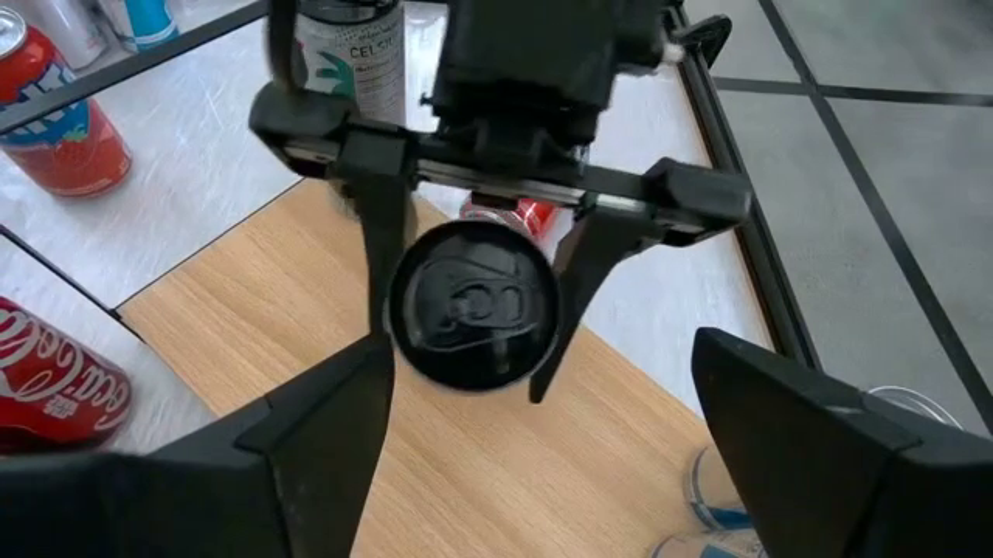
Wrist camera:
> Would moving the gripper right in the camera's view bring it closer to the red strawberry soda can located at (67, 149)?
no
> To put the dark lid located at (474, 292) on the opposite side of the red-sided can located at (64, 388) in the camera's view, should it be moved left or right?
left
> After turning the image a quarter turn counterclockwise, would the dark lid sit below or above the red strawberry soda can located at (67, 149)?
above
> Would an on-camera flash light the red strawberry soda can located at (67, 149) less strongly than the dark lid?
yes
> To retreat from the red-sided can located at (64, 388), should a gripper at the image's centre head left or right in the picture?
right
> If the camera focused exactly on the dark lid, would the red strawberry soda can located at (67, 149) be blurred because it lies in front of the focus or behind the focus?
behind the focus
